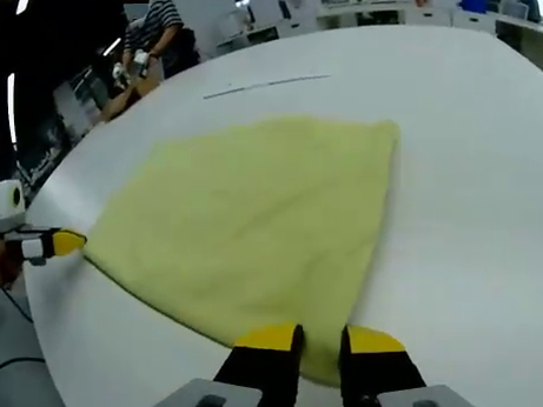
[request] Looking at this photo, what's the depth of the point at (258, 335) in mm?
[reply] 95
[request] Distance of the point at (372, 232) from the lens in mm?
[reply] 133
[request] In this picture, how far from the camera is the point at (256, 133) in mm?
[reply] 275
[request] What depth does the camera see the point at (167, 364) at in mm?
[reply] 130
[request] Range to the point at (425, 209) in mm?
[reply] 142
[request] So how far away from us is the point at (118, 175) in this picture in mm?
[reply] 400
